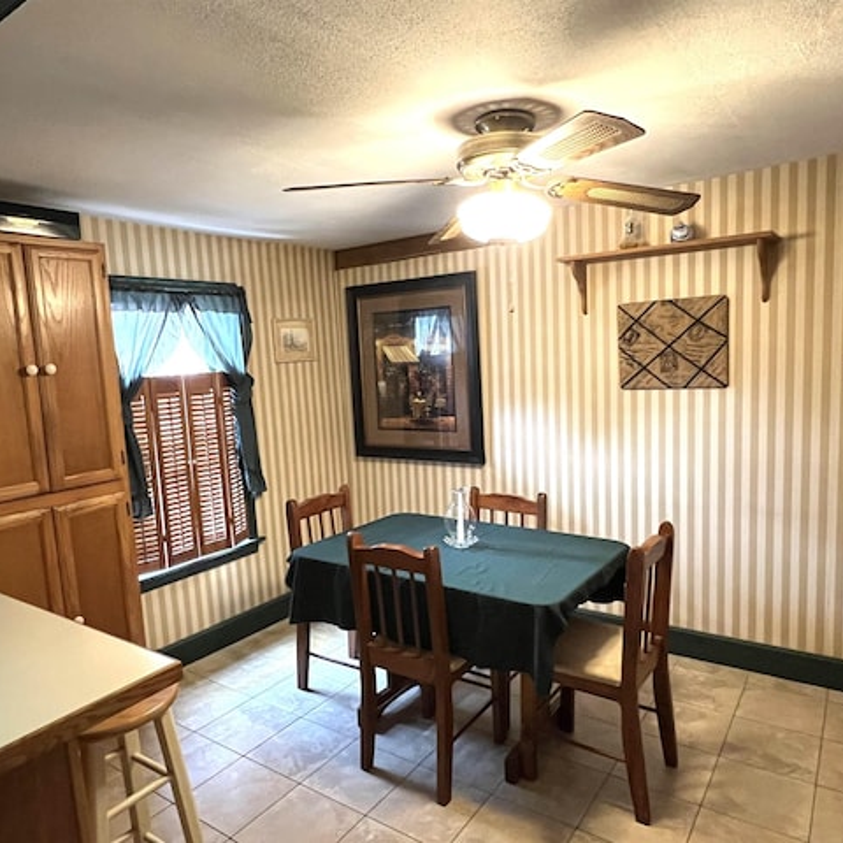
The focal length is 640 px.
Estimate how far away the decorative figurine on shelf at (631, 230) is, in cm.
309.2
